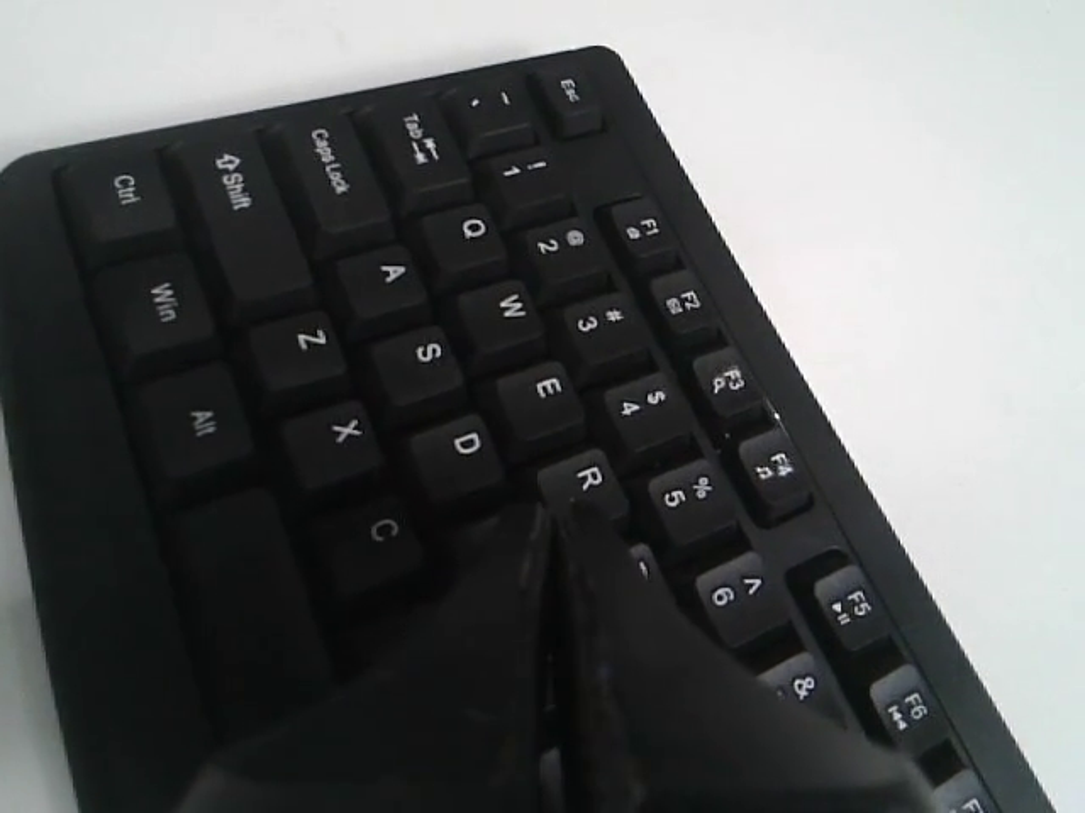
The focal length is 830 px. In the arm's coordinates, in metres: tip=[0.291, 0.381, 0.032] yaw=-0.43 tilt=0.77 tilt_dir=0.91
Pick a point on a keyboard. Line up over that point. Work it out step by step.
Keyboard: at (314, 331)
Spot straight below the gripper: (517, 621)
Error right in the picture ≈ -0.039 m
Error up in the picture ≈ 0.051 m
Picture right, in the arm's axes = (cos(yaw), sin(yaw)) = (cos(-0.43), sin(-0.43)) = (0.909, -0.417)
Picture up, in the arm's axes = (-sin(yaw), cos(yaw)) = (0.417, 0.909)
Move = error right · picture right + error up · picture up = -0.039 · (0.909, -0.417) + 0.051 · (0.417, 0.909) = (-0.014, 0.063) m
Target = tip + move = (0.291, 0.381) + (-0.014, 0.063) = (0.277, 0.444) m
Distance to move = √((-0.014)² + 0.063²) = 0.065 m
Lined up before moving (within 0.02 m)? 0.065 ≥ 0.02, so no
